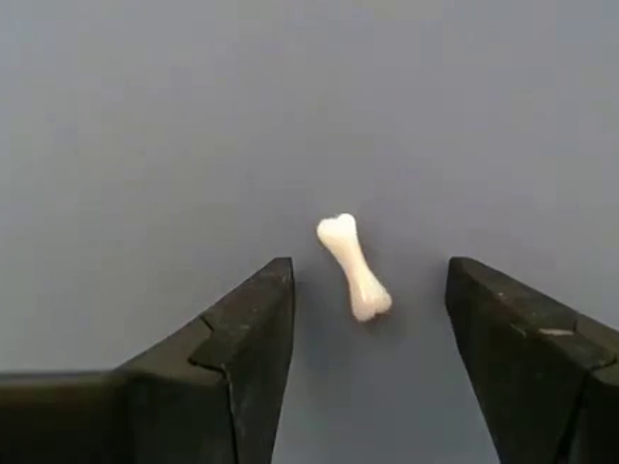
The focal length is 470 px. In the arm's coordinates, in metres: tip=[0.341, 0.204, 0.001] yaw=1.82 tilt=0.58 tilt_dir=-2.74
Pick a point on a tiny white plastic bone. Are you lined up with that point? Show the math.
Tiny white plastic bone: pixel (352, 268)
Going straight down, the gripper lands at: (371, 283)
Gap right in the picture ~ -0.004 m
Gap up in the picture ~ 0.003 m
Picture right, in the arm's axes = (cos(yaw), sin(yaw)) = (cos(1.82), sin(1.82)) = (-0.247, 0.969)
Picture up, in the arm's axes = (-sin(yaw), cos(yaw)) = (-0.969, -0.247)
Move = gap right * picture right + gap up * picture up = -0.004 * (-0.247, 0.969) + 0.003 * (-0.969, -0.247) = (-0.002, -0.005) m
Goal = tip + move = (0.341, 0.204) + (-0.002, -0.005) = (0.339, 0.199) m
Distance to move = sqrt((-0.002)**2 + (-0.005)**2) = 0.005 m
Lined up (within 0.02 m)? 0.005 < 0.02, so yes
